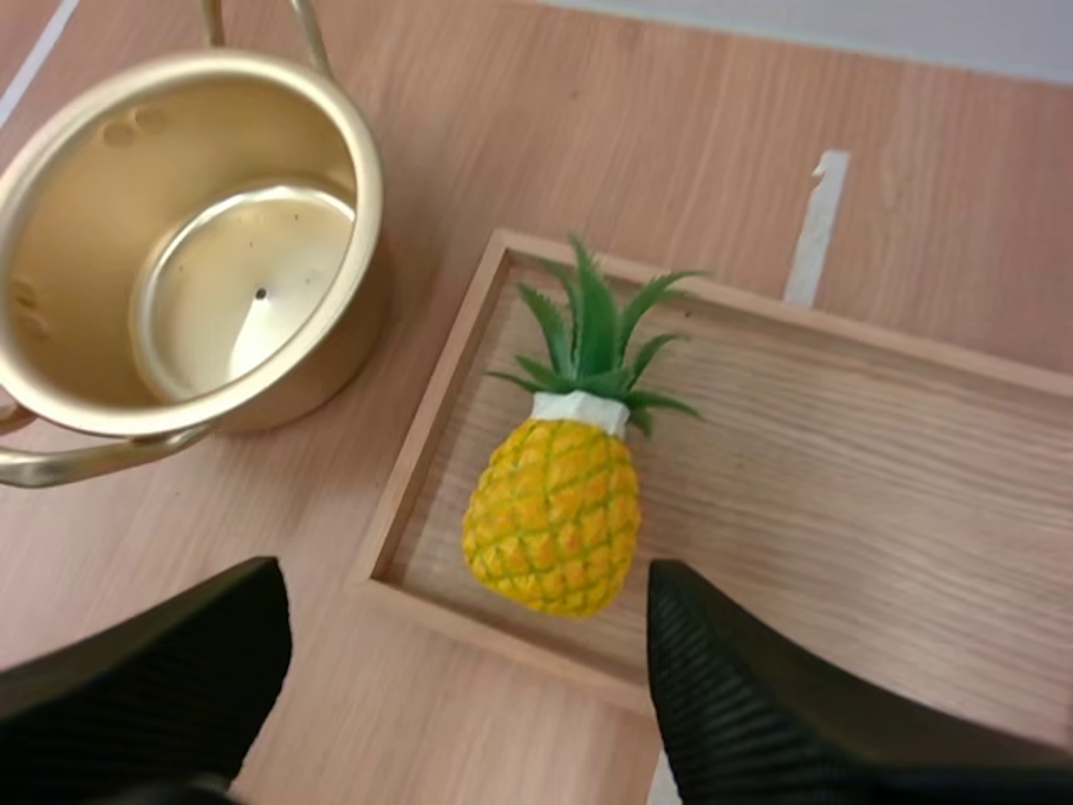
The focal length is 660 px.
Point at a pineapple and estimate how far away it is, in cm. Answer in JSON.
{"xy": [554, 519], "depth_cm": 19.8}
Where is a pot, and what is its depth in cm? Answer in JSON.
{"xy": [195, 277], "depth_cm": 30.0}
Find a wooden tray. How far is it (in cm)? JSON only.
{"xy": [869, 485], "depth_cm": 24.3}
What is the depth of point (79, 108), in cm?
26.3
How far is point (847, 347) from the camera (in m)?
0.251
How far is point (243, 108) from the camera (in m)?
0.268
